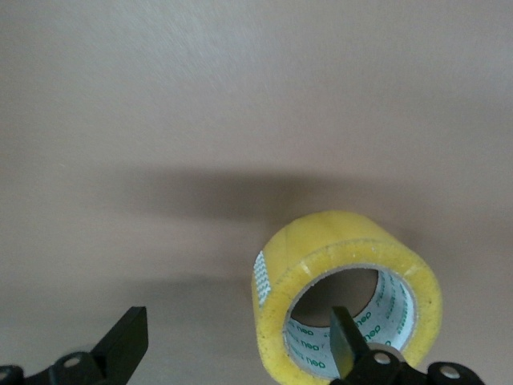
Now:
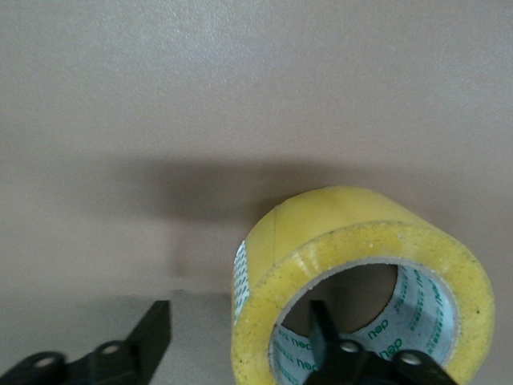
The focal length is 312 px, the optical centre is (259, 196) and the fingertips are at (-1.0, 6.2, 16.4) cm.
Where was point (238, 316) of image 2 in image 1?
[262, 305]
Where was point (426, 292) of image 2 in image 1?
[397, 289]
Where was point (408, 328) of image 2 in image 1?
[385, 317]
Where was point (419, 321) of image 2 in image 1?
[392, 311]
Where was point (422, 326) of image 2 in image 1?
[394, 314]
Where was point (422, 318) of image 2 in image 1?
[394, 309]
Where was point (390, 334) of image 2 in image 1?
[372, 322]
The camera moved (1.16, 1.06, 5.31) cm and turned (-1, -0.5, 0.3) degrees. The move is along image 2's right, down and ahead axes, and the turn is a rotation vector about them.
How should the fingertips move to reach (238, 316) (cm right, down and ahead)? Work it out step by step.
In image 1: (262, 305)
Lens distortion: small
Corrected for the turn = (262, 305) rotated by (1, 0.5, -0.3) degrees = (265, 299)
Disparity in x = 265 − 238 = 27 px
Pixels from centre = 265 − 259 = 6 px
Depth = (focal length × move right − pixels from centre × move ahead) / disparity = (312 × 1.16 − 6 × 5.31) / 27 = (361.92 − 31.86) / 27 = 330.06 / 27 = 12.2 cm
Right of the camera = (x − centre x) × depth / focal length = (238 − 259) × 12.2 / 312 = -0.8 cm
Down from the camera = (y − centre y) × depth / focal length = (316 − 196) × 12.2 / 312 = 4.7 cm
Offset = (right, down, depth) − fingertips = (-0.8, 4.7, 12.2) − (-1.0, 6.2, 16.4) = (0.2, -1.5, -4.2) cm
Is that point where the fingertips would close? no
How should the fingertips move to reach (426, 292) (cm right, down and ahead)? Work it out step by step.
In image 1: (397, 289)
Lens distortion: small
Corrected for the turn = (397, 289) rotated by (1, 0.5, -0.3) degrees = (400, 283)
Disparity in x = 400 − 426 = -26 px
Pixels from centre = 400 − 259 = 141 px
Depth = (focal length × move right − pixels from centre × move ahead) / disparity = (312 × 1.16 − 141 × 5.31) / (-26) = (361.92 − 748.71) / (-26) = -386.79 / (-26) = 14.9 cm
Right of the camera ≈ 8.1 cm
Down from the camera ≈ 4.7 cm
Offset = (right, down, depth) − fingertips = (8.1, 4.7, 14.9) − (-1.0, 6.2, 16.4) = (9.1, -1.5, -1.5) cm
Is that point where the fingertips would close? no
